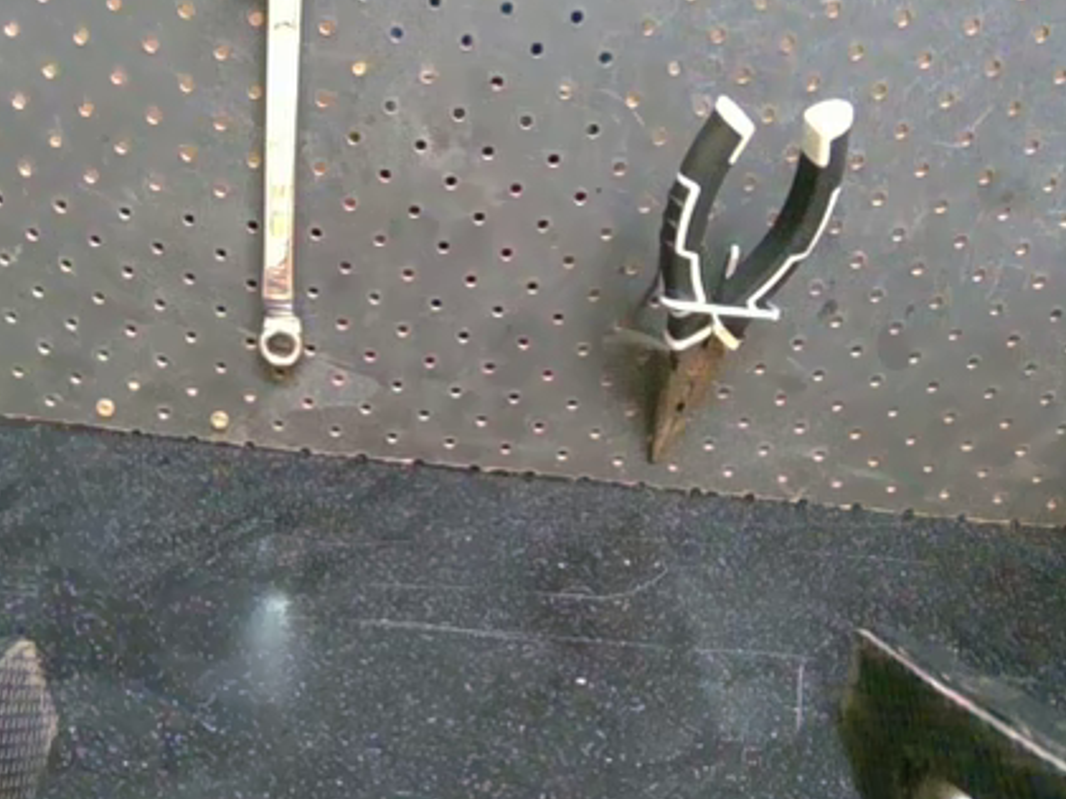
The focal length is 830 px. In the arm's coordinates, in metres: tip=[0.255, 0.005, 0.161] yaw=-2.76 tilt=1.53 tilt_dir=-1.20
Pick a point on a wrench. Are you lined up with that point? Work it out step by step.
Wrench: pixel (280, 153)
Going straight down, the gripper lands: below the picture
Error right in the picture ≈ -0.070 m
Error up in the picture ≈ 0.251 m
Picture right, in the arm's axes = (cos(yaw), sin(yaw)) = (cos(-2.76), sin(-2.76)) = (-0.928, -0.372)
Picture up, in the arm's axes = (-sin(yaw), cos(yaw)) = (0.372, -0.928)
Move = error right · picture right + error up · picture up = -0.070 · (-0.928, -0.372) + 0.251 · (0.372, -0.928) = (0.158, -0.207) m
New position = tip + move = (0.255, 0.005) + (0.158, -0.207) = (0.413, -0.202) m
Distance to move = √(0.158² + (-0.207)²) = 0.260 m
Lined up (within 0.02 m)? 0.260 ≥ 0.02, so no
